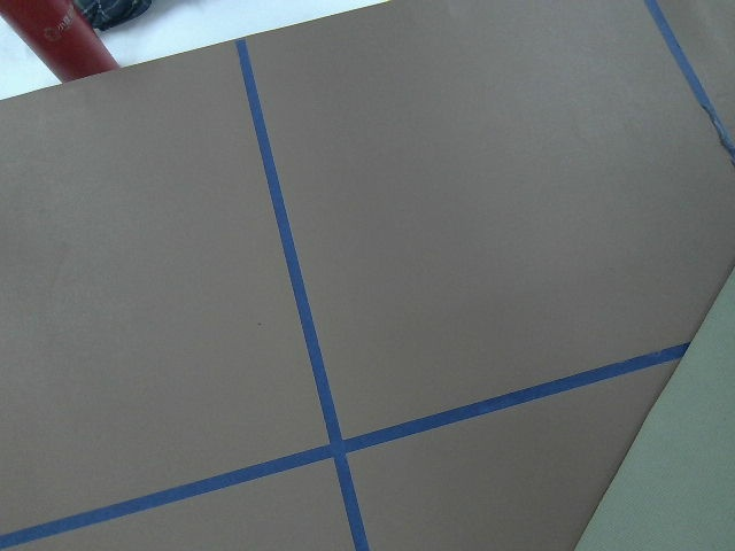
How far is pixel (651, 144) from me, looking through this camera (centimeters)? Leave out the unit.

47.9

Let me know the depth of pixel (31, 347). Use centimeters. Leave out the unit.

44.7

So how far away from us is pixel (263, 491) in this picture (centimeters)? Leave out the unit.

41.0

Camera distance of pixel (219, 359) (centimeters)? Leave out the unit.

43.8

